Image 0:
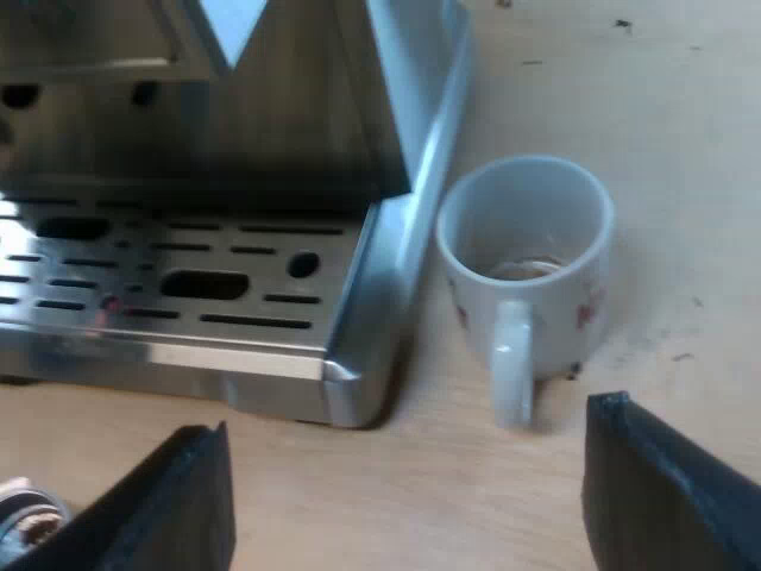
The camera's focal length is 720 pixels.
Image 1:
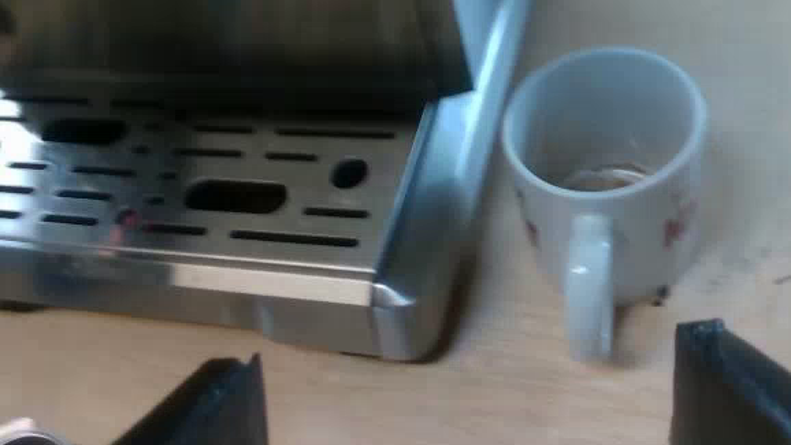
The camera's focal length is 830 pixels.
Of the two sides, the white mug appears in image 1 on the right.
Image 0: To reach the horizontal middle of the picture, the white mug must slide left.
